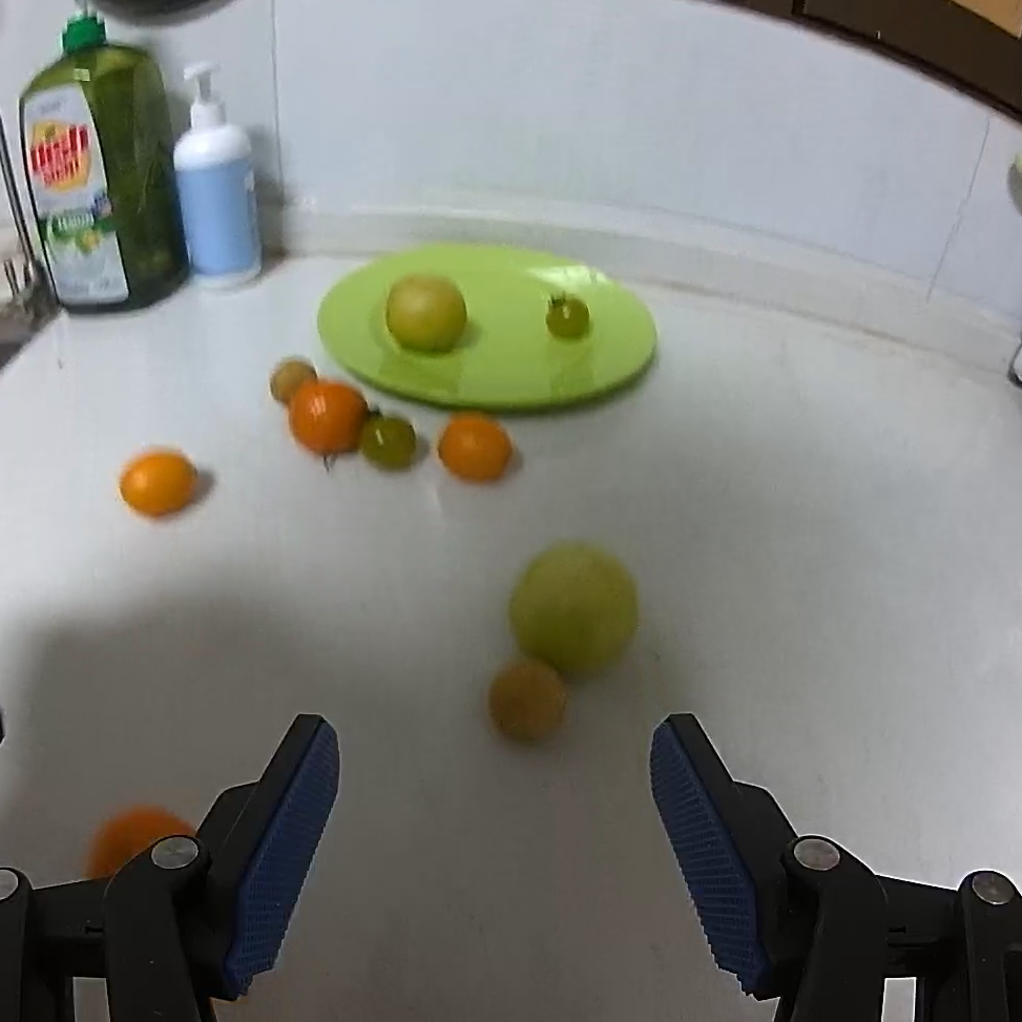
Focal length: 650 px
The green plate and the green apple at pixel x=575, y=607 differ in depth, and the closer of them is the green apple.
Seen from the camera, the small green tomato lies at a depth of 0.40 m.
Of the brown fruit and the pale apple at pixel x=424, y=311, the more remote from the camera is the pale apple.
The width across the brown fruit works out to 0.03 m.
